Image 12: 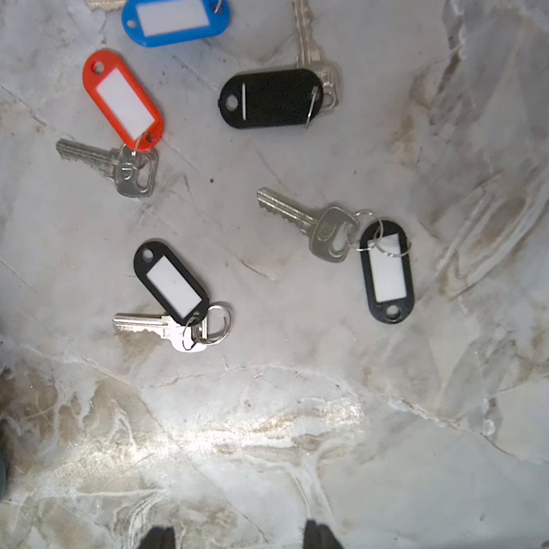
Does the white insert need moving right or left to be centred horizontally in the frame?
right
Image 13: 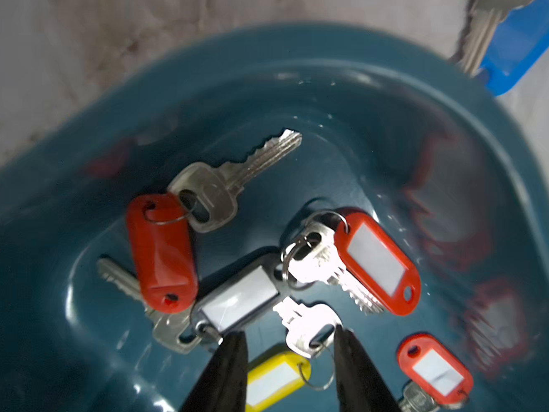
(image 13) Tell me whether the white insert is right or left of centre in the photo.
right
